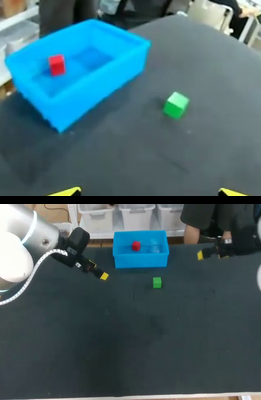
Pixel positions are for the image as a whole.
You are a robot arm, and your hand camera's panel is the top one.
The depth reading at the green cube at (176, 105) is 30 cm.
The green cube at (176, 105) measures 4 cm across.
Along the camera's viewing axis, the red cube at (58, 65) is 31 cm out.
